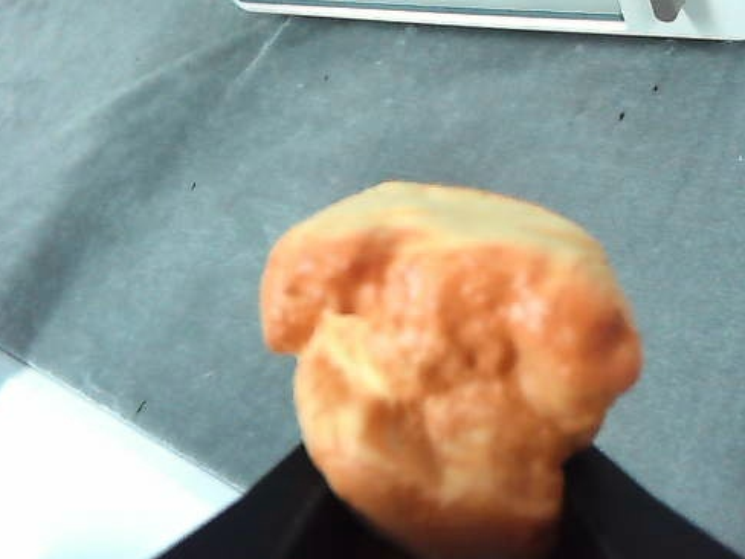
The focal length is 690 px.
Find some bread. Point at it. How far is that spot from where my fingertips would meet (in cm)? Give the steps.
Where the fingertips would meet: at (446, 416), depth ≈ 12.3 cm
Bread: at (454, 321), depth ≈ 7.9 cm
Forward = object depth − fingertip depth = 7.9 − 12.3 = -4.4 cm
Right of the fingertips ≈ 0.0 cm
Down from the fingertips ≈ -2.2 cm
Straight-line distance = √(forward² + right² + down²) = √((-4.4)² + 0.0² + (-2.2)²) = 4.9 cm
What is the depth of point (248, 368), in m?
0.407
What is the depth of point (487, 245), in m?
0.085
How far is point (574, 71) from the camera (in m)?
0.391
